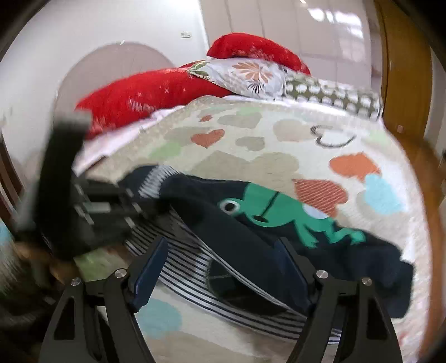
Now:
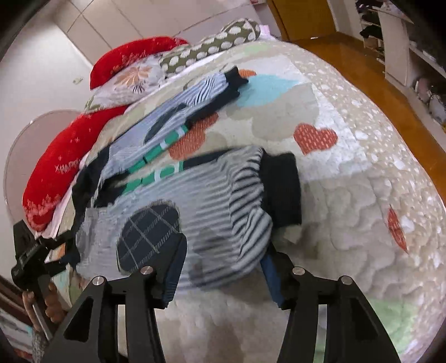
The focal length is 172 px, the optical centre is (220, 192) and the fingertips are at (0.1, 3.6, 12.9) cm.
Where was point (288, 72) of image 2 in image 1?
[400, 193]
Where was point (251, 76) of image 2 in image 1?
[376, 174]
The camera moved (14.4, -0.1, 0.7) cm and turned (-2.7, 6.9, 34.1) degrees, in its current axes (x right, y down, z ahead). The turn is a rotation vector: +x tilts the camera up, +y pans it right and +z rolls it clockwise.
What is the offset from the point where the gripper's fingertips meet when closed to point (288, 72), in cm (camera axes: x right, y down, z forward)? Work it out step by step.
In image 1: (400, 193)
Lens distortion: too large to triangulate
Depth ~ 20.1 cm
Right of the camera ~ 10.5 cm
Down from the camera ~ -18.4 cm
From the fingertips = (right, down, depth) - fingertips = (10.5, -18.4, 20.1) - (0.1, 3.6, 12.9) = (10.4, -22.0, 7.2) cm
Between the fingers? no
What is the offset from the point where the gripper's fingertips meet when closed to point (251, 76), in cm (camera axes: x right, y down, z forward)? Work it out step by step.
In image 1: (376, 174)
Lens distortion: too large to triangulate
Depth ~ 23.3 cm
Right of the camera ~ 5.1 cm
Down from the camera ~ -19.0 cm
From the fingertips = (right, down, depth) - fingertips = (5.1, -19.0, 23.3) - (0.1, 3.6, 12.9) = (5.0, -22.6, 10.4) cm
Between the fingers? no
